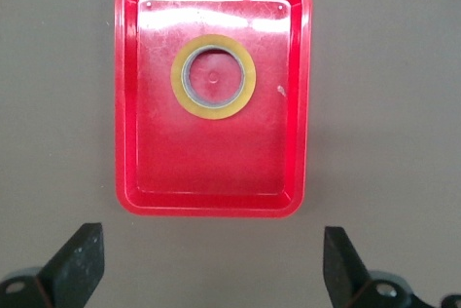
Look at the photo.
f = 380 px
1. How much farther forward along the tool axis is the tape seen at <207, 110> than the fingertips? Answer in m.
about 0.339 m
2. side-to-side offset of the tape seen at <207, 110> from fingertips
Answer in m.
left 0.031 m
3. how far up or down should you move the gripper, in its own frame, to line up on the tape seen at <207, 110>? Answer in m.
up 0.004 m
